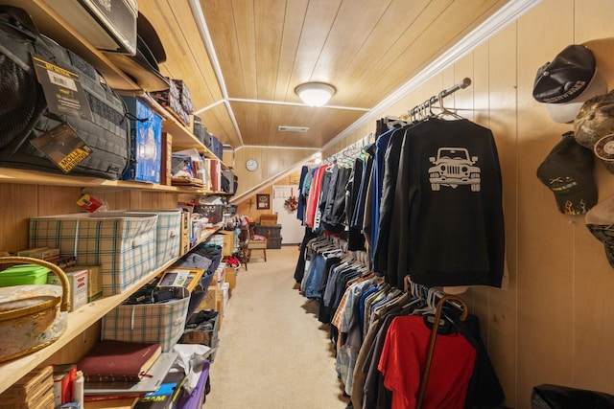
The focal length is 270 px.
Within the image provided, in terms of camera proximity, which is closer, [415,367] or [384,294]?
[415,367]

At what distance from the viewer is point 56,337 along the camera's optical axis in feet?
1.98

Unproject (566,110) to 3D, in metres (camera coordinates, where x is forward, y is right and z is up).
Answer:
(1.04, 1.01, 0.37)

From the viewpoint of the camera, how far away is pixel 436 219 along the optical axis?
118cm

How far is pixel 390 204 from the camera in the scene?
1211 mm

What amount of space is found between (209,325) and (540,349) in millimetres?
1993

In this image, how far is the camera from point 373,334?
1504 mm

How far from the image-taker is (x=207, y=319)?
2.13m

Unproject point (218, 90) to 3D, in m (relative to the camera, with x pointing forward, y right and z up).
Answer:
(2.26, -0.75, 0.97)

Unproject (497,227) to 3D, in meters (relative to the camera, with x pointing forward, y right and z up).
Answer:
(1.21, 0.86, -0.10)

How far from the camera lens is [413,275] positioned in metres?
1.17

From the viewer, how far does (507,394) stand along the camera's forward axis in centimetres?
135

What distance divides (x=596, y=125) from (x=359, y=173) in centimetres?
119

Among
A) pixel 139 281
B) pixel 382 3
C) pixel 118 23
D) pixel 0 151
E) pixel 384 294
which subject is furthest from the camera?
pixel 384 294

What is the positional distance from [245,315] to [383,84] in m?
2.73

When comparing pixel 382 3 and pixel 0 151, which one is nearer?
pixel 0 151

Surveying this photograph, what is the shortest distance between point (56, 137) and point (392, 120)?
5.02 ft

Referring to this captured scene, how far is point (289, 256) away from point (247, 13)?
5063 millimetres

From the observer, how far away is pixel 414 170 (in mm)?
1189

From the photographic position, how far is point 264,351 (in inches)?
92.8

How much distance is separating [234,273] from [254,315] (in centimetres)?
82

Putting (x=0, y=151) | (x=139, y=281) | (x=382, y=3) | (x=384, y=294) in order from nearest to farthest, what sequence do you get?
(x=0, y=151) < (x=139, y=281) < (x=382, y=3) < (x=384, y=294)

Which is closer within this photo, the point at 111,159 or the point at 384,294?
the point at 111,159
